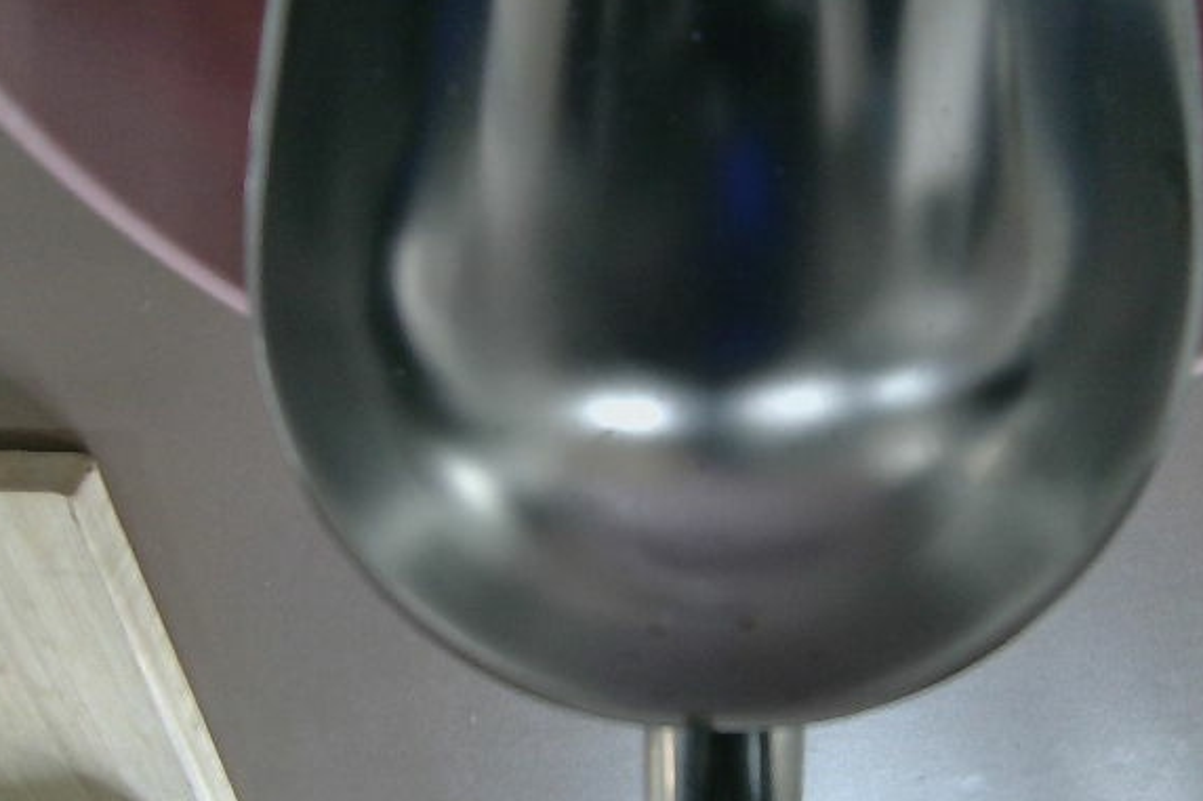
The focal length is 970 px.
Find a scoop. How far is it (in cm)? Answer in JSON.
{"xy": [730, 234], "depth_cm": 8.3}
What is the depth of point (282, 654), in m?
0.315
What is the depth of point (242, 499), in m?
0.271
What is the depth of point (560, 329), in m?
0.086
